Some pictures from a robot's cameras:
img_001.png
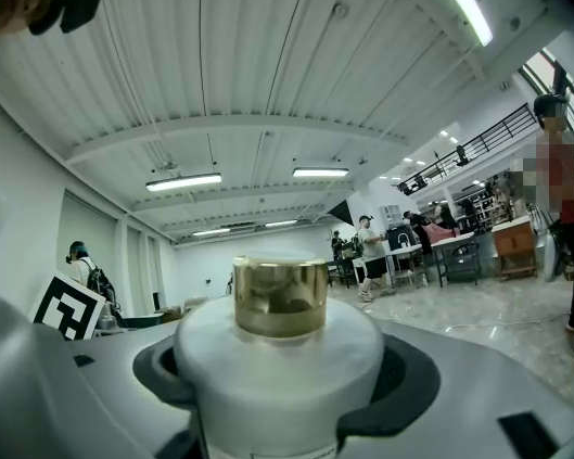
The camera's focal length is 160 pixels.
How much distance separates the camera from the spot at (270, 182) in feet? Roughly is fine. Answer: 11
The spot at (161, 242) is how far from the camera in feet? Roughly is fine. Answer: 14
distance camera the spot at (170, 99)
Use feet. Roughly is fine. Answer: 4
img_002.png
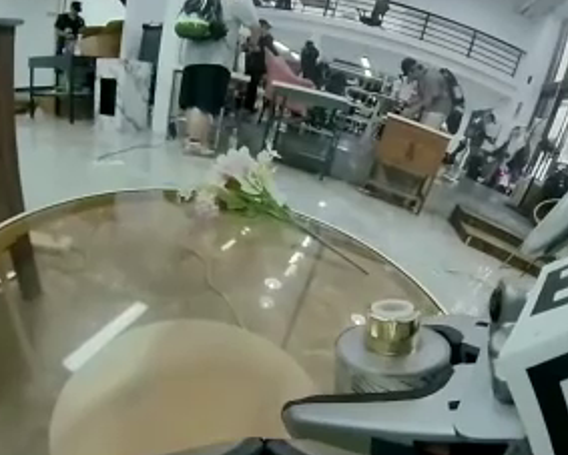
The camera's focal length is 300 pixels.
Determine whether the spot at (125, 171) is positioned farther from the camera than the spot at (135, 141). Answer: no
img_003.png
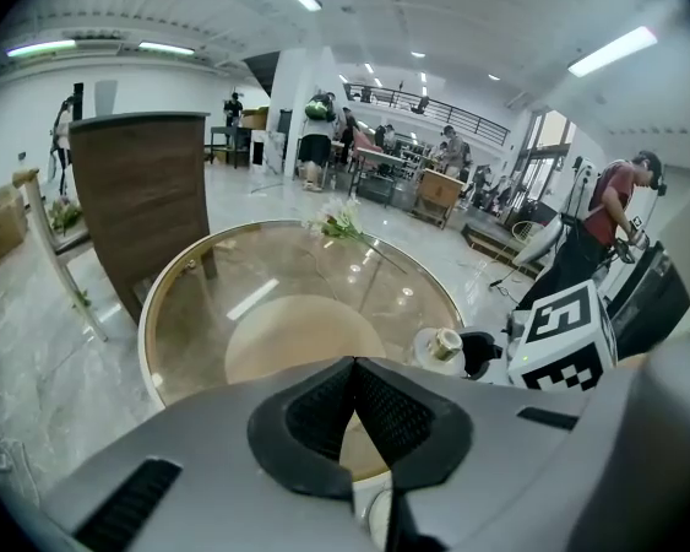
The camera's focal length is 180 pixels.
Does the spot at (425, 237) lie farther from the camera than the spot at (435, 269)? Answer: yes
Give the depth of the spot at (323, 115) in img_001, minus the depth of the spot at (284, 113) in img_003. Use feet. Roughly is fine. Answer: -3
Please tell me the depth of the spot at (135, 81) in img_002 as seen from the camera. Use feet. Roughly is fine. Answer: 10
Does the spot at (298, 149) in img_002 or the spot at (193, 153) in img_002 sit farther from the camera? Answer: spot at (298, 149) in img_002
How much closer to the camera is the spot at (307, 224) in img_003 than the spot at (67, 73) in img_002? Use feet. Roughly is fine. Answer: 9
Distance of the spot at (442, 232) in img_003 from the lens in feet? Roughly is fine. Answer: 8
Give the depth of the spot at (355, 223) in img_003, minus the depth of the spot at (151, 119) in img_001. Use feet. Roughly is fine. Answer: -2
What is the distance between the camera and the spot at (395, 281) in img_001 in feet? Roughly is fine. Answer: 11
